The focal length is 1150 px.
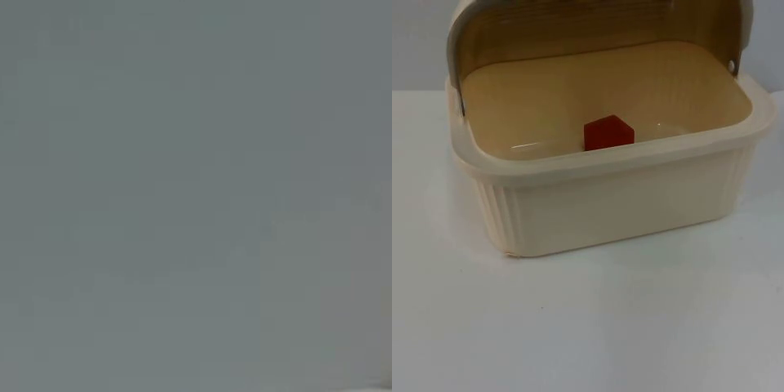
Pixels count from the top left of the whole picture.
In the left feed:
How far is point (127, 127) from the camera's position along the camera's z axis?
0.593 m

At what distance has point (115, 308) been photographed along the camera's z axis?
675 millimetres

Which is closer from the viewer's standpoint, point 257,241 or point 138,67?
point 138,67

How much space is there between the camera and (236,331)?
703 millimetres

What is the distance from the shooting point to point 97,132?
593 millimetres

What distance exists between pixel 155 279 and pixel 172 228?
39mm

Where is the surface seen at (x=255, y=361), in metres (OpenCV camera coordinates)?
(0.037, 0.103, 0.723)

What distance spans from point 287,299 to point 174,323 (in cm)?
6.8

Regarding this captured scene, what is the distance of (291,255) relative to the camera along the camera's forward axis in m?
0.669

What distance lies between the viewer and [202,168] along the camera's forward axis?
61.8 centimetres

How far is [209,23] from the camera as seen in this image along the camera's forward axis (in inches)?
22.15

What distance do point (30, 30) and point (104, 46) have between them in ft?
0.119

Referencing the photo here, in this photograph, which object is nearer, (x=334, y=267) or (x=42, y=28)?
(x=42, y=28)

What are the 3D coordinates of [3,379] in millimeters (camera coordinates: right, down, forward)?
(-119, 113, 701)

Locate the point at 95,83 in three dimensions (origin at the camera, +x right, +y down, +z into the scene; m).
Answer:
(-0.050, -0.055, 0.574)

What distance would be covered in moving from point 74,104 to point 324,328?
230mm

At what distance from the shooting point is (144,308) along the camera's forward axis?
67.8cm

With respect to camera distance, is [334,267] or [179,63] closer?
[179,63]

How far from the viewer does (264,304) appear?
0.690m

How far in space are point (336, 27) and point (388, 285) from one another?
18.5 centimetres

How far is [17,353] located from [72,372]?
3.9cm
